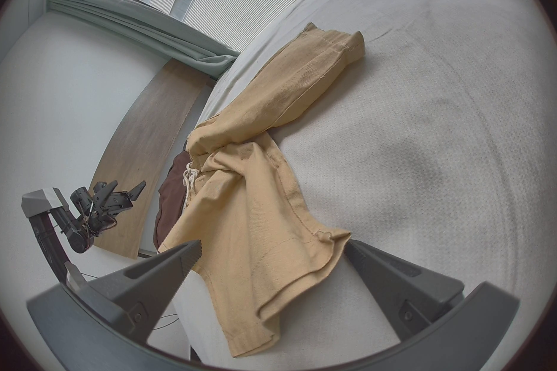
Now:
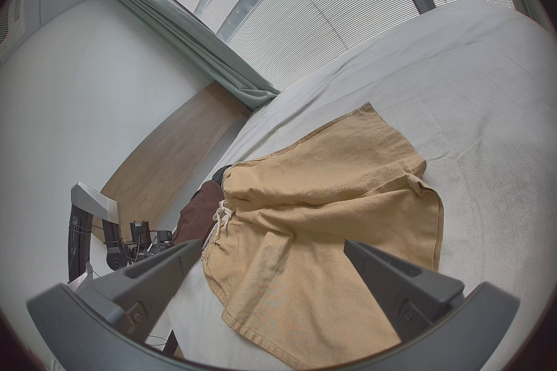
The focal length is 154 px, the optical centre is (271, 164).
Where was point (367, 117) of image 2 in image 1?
[309, 34]
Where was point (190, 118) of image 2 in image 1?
[153, 101]
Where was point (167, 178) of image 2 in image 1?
[144, 166]
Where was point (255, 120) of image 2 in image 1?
[218, 85]
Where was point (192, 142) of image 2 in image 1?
[160, 124]
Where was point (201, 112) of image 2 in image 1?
[163, 92]
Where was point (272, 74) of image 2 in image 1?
[229, 36]
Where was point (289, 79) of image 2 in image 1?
[248, 38]
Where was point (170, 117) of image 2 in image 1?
[133, 105]
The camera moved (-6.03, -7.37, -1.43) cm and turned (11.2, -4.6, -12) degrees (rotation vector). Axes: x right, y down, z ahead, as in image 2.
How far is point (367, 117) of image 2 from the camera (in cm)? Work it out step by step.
Same point in image 1: (309, 34)
Lens distortion: too large to triangulate
Estimated depth ~ 26.9 cm
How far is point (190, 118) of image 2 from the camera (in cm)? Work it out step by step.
Same point in image 1: (153, 101)
Lens distortion: too large to triangulate
Estimated depth ~ 104.6 cm
